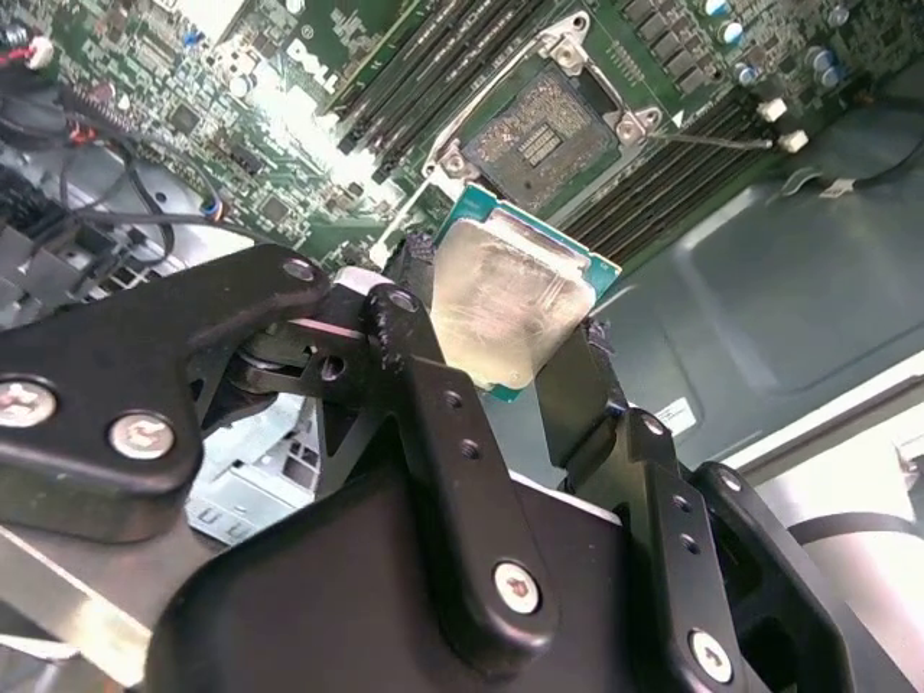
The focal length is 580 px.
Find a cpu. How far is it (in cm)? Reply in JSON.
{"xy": [513, 289], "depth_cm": 14.3}
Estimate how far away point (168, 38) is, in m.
0.26
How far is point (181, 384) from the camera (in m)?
0.07
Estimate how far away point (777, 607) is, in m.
0.09
